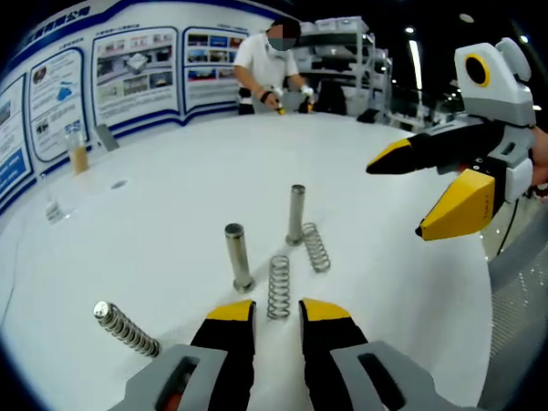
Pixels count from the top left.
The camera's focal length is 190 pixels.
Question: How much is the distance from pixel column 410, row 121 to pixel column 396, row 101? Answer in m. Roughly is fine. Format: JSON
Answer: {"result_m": 0.6}

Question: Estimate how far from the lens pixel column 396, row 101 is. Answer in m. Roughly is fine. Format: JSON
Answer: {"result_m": 3.7}

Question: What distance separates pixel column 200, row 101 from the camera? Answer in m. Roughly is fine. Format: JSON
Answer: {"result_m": 1.9}

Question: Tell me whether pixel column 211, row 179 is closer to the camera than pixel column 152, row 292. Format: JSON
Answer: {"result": false}

